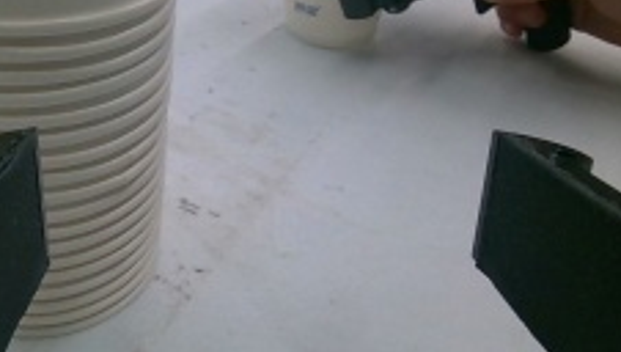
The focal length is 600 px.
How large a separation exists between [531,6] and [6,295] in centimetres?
33.1

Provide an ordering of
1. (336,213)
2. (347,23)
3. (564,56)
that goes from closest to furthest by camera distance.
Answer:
(336,213), (347,23), (564,56)

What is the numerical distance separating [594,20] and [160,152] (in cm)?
28.1

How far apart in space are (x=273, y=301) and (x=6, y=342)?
114mm

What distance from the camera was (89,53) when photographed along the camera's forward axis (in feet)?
0.380

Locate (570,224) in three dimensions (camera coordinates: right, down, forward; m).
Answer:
(0.035, 0.007, 0.089)

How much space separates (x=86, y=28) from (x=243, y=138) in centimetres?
14.3

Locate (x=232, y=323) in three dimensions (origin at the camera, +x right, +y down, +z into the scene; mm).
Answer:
(-24, 44, 179)

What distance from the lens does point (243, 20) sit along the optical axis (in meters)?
0.349

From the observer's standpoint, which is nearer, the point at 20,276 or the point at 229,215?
the point at 20,276

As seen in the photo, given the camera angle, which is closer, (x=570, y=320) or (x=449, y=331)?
(x=570, y=320)

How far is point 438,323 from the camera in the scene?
198 mm

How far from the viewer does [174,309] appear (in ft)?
0.583

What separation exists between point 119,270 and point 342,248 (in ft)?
0.268

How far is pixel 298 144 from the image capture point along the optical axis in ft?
0.847

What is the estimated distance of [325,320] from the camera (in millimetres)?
188

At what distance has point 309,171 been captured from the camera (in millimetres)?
245

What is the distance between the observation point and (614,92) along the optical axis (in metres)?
0.364

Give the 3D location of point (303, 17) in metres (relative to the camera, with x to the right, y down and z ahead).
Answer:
(-0.005, -0.087, 0.330)

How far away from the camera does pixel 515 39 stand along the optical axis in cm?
40.1

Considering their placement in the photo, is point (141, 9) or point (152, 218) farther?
point (152, 218)

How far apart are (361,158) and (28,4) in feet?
0.569

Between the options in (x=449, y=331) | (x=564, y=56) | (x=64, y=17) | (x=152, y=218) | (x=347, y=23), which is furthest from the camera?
(x=564, y=56)
